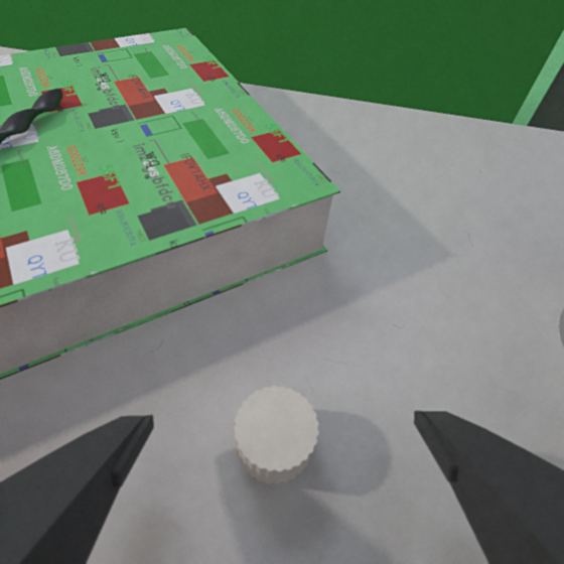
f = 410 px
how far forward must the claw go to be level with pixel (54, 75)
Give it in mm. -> Something like 106 mm.
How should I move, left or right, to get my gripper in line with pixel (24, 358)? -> From what I can see, left.
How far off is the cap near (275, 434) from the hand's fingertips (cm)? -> roughly 0.6 cm
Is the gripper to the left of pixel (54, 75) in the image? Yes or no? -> no
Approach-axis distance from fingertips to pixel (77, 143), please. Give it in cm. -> 6.6 cm forward.
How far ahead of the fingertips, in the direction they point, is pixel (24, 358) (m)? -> About 0.025 m along the axis.
